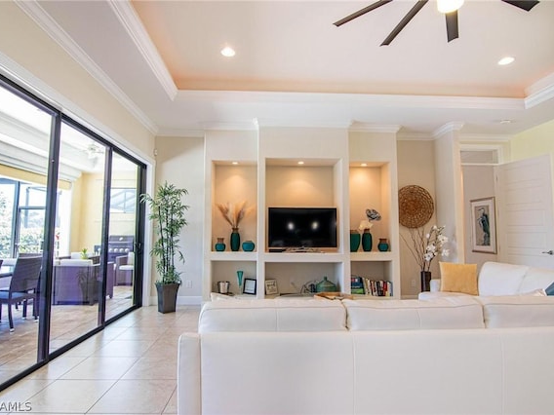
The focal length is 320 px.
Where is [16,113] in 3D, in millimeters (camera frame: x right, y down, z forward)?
(-2184, -787, 2651)

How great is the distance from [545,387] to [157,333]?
357cm

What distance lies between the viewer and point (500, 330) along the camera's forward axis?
65.7 inches

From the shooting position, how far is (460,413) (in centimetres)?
159

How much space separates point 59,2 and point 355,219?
470 cm

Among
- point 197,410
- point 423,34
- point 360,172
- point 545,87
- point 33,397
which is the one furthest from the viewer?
point 360,172

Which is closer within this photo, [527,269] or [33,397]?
[33,397]

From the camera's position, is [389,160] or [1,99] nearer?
[1,99]

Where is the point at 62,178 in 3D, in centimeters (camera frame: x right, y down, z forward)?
(-222, -30, 329)

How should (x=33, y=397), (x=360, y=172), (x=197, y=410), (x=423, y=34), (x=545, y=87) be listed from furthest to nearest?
(x=360, y=172) > (x=545, y=87) > (x=423, y=34) > (x=33, y=397) > (x=197, y=410)

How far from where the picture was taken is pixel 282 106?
174 inches

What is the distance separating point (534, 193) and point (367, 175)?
8.22ft

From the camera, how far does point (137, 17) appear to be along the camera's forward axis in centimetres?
278

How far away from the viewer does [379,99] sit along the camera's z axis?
14.2 ft

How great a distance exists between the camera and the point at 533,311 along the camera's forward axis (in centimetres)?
173

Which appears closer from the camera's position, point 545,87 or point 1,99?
point 1,99

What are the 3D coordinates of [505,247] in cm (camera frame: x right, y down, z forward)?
(385, 68, 542)

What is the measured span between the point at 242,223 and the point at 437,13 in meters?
3.83

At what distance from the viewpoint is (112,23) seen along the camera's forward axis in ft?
8.75

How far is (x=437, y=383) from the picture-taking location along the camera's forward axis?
1591mm

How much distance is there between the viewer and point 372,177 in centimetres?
565

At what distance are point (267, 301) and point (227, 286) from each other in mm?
3736

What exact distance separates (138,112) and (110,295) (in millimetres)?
2600
